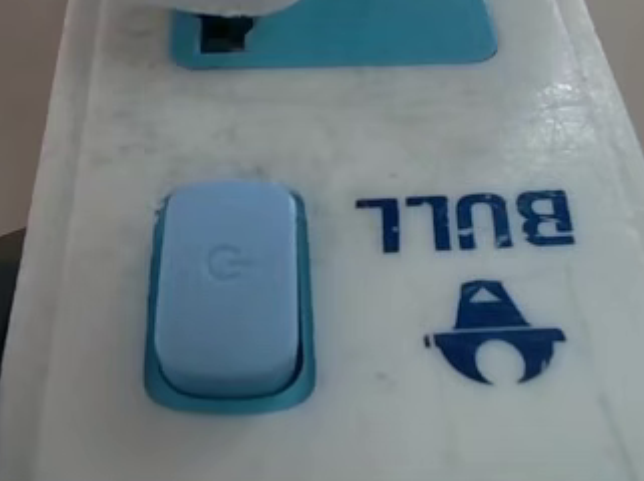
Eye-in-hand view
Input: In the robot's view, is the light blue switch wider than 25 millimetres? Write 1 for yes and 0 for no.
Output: 0
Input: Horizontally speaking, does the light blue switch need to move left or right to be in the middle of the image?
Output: right
